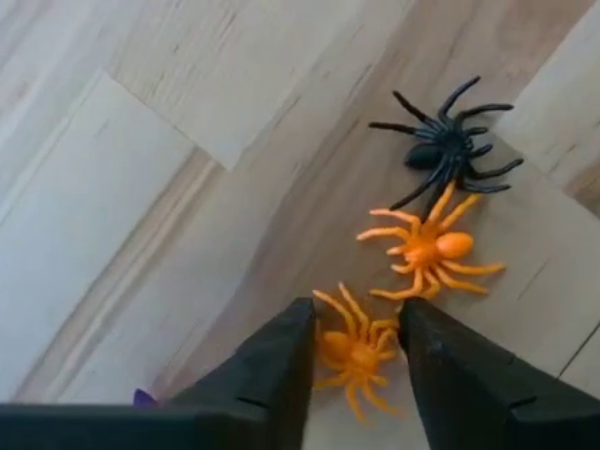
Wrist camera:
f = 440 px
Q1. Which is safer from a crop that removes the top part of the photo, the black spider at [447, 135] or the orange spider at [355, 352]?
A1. the orange spider

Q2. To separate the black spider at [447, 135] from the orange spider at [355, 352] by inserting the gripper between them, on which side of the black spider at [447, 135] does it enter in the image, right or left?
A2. left

